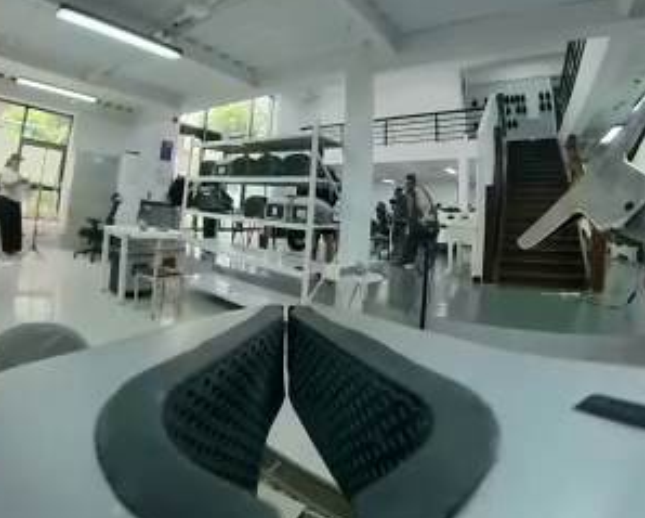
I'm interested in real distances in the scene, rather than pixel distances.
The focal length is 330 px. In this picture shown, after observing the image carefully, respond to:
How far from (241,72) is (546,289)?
452.6 centimetres

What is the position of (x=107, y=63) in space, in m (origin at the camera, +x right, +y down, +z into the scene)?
(-2.773, -2.318, 3.089)

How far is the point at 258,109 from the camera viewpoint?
5953mm

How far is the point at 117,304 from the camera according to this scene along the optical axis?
3007 millimetres

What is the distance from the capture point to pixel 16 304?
2.367m

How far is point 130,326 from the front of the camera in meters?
2.641

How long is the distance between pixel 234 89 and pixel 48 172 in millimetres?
3457

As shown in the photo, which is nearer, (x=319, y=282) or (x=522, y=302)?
(x=319, y=282)

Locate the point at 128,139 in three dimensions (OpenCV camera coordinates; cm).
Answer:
(-327.0, -183.2, 465.1)

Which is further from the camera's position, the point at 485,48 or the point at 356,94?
the point at 356,94

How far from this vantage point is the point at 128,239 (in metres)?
3.027

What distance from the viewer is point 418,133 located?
792.2 cm

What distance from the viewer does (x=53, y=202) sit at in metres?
4.323

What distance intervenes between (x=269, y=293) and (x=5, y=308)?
101.04 inches

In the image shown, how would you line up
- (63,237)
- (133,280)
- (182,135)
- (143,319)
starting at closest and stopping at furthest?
(143,319) < (133,280) < (63,237) < (182,135)

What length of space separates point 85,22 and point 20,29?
59.28 inches

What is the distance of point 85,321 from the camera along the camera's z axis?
249.9 centimetres

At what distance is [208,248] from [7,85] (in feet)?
14.266

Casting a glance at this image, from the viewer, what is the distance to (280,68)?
3323 millimetres

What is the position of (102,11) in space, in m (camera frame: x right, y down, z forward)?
(-1.939, -2.029, 1.891)

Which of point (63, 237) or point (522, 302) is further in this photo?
point (63, 237)

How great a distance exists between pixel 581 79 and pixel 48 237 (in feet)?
27.161

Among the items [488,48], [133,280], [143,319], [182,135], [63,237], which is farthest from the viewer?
[182,135]
